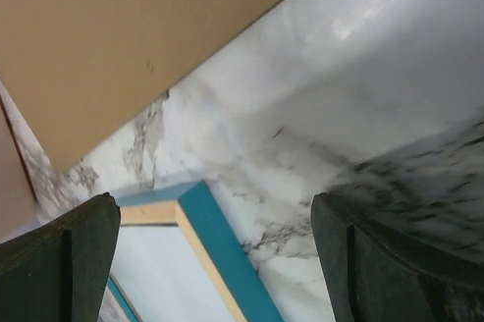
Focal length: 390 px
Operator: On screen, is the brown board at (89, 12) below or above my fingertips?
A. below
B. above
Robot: B. above
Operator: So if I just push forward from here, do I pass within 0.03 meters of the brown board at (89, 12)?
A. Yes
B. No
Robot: B. No
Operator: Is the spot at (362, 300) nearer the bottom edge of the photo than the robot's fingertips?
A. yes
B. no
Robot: A. yes
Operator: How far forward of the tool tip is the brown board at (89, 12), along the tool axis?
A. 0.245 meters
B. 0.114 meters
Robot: B. 0.114 meters
